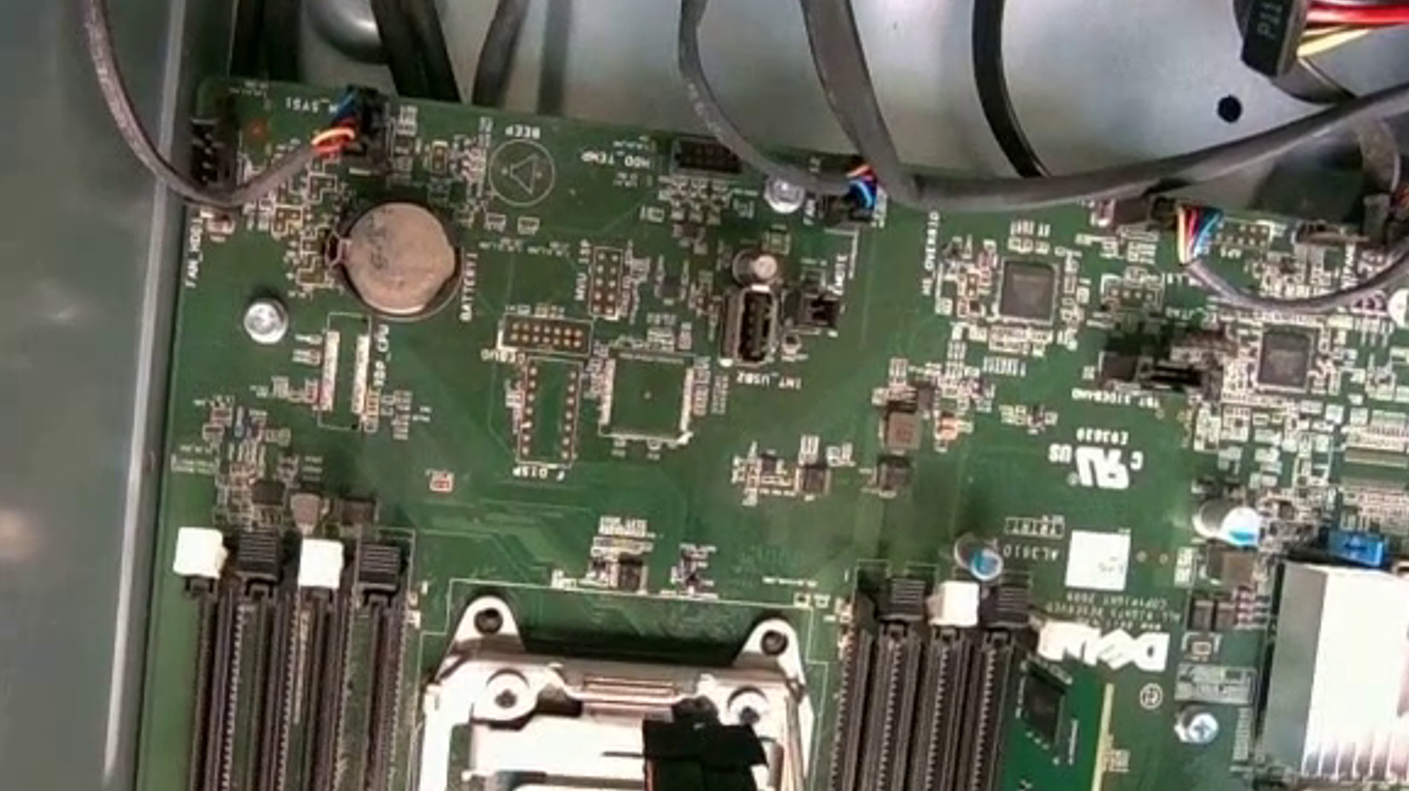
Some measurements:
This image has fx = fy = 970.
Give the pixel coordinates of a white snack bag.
I can't spot any white snack bag.
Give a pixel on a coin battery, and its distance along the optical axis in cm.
<396, 257>, 17.5 cm
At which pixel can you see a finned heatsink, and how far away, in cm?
<1336, 662>, 19.2 cm
